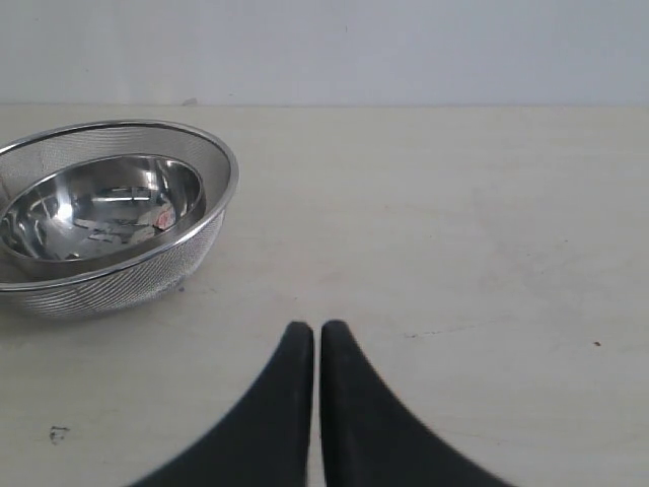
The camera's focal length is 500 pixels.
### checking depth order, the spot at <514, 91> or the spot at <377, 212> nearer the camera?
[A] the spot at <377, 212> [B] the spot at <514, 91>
[A] the spot at <377, 212>

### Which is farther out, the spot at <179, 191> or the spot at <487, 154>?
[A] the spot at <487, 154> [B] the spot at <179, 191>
[A] the spot at <487, 154>

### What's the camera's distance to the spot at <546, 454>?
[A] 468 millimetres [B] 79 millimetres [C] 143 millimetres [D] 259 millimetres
[D] 259 millimetres

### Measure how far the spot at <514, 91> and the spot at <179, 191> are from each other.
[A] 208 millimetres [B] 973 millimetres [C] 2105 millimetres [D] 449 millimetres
[D] 449 millimetres

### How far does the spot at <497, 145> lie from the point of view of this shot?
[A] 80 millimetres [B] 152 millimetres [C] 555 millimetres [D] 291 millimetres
[C] 555 millimetres

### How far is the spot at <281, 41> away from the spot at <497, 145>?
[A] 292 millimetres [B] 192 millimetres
[A] 292 millimetres

